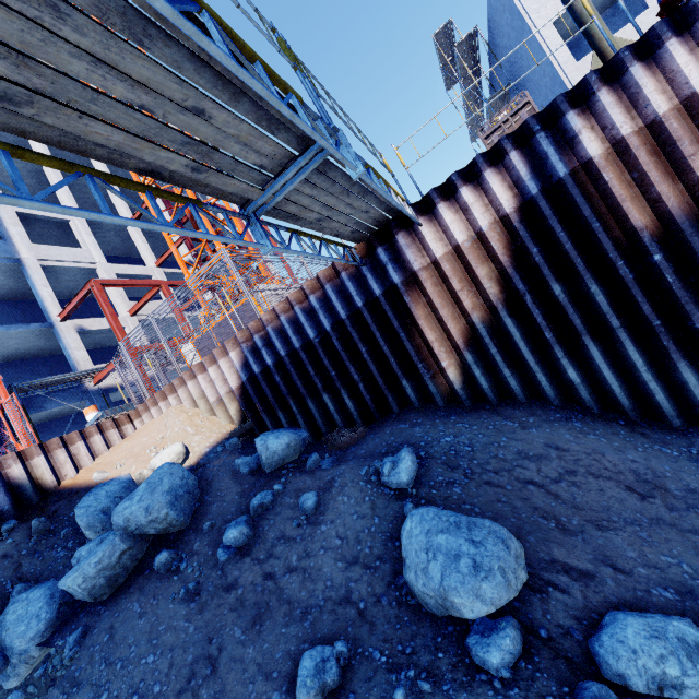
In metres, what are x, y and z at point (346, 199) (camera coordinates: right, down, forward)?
(-0.04, -2.39, 5.57)

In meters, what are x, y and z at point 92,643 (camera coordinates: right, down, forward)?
(-3.80, 4.35, 5.16)

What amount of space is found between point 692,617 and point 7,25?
731 centimetres

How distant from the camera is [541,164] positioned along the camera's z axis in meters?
6.39

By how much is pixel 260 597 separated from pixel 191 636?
0.97m

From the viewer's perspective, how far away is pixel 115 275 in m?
23.5

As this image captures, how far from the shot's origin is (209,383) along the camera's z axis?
33.9 ft

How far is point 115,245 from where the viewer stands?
28.0 m

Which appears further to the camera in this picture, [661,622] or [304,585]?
[304,585]

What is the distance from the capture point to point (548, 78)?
57.7 ft

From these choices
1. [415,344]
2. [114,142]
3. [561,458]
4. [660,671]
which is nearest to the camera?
[114,142]

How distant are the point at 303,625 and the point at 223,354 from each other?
281 inches

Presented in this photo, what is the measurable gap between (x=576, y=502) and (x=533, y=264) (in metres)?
4.15

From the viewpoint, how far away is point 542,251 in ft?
21.5

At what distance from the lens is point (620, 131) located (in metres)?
5.80

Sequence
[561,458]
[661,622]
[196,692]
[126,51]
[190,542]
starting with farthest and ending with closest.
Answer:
[190,542] > [561,458] > [196,692] > [661,622] > [126,51]

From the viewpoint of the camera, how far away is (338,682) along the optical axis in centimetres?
366

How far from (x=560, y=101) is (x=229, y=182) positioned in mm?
5990

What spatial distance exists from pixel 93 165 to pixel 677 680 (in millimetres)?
37421

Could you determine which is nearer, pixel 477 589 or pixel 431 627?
pixel 477 589

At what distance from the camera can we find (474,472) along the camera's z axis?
5.71 meters

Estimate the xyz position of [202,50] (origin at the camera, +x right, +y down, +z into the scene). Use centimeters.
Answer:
(-100, -204, 239)

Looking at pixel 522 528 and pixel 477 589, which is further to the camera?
pixel 522 528
